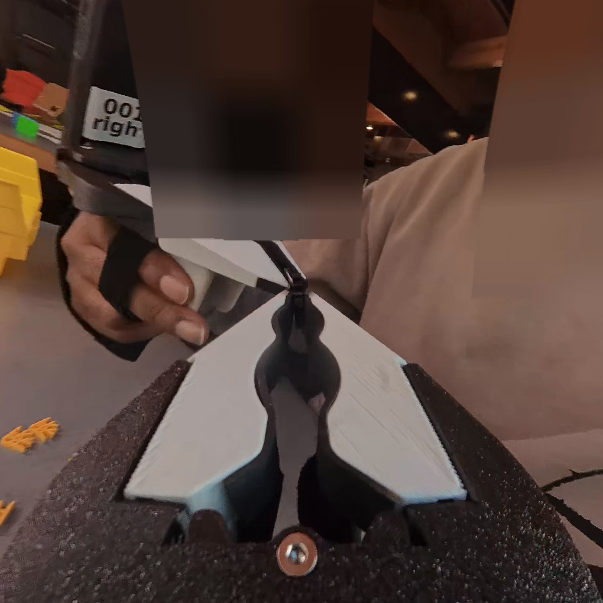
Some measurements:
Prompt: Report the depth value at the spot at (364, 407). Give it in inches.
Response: around 3.2 inches

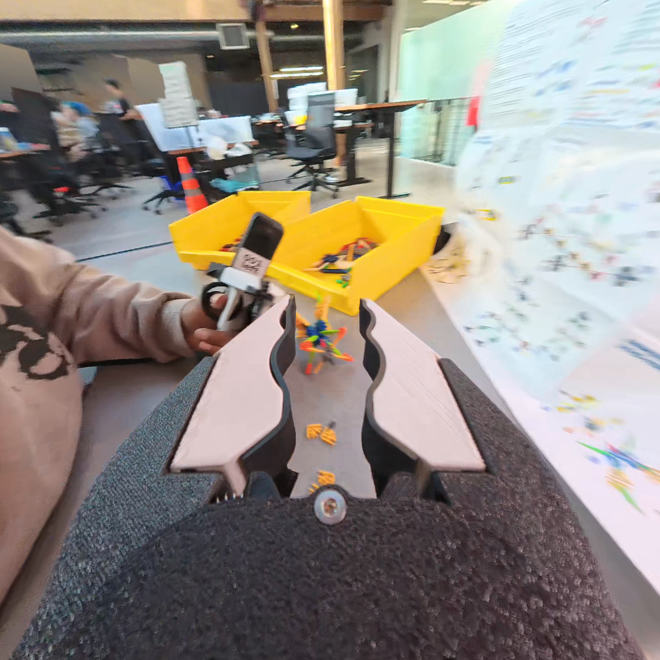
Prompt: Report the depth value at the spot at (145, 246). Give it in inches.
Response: around 108.1 inches

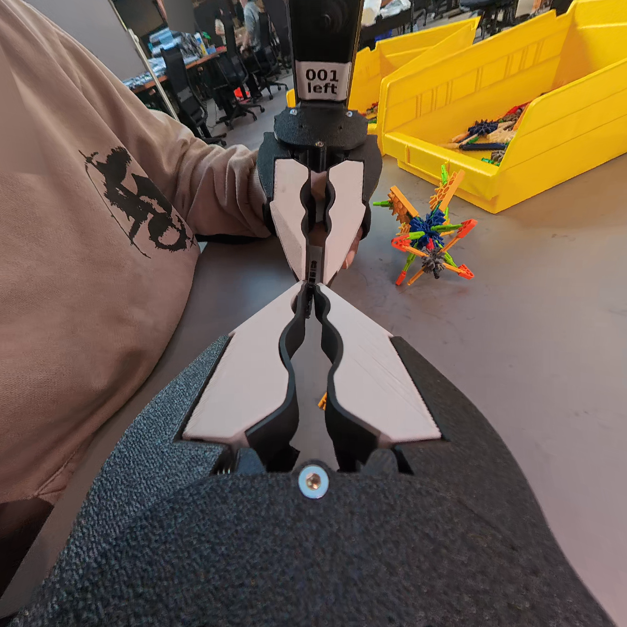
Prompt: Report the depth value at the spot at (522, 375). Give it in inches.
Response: around 6.9 inches

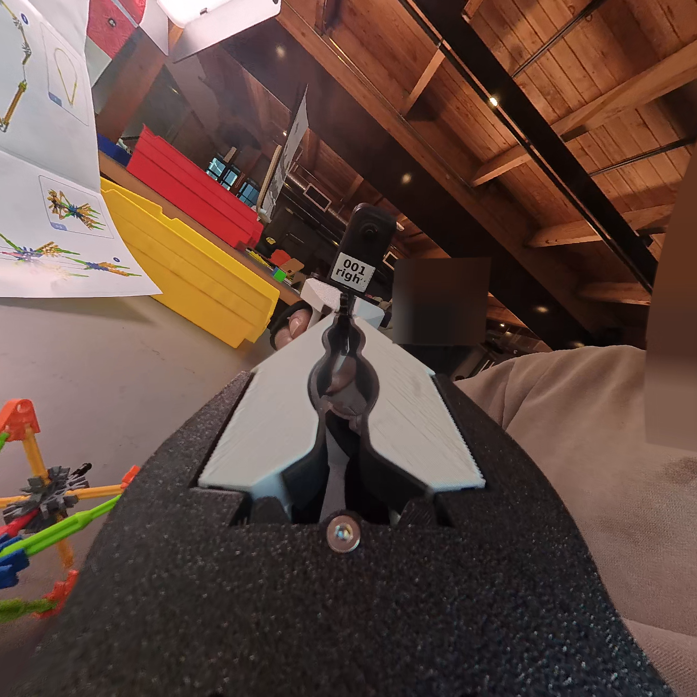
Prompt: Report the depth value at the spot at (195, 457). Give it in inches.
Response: around 2.7 inches

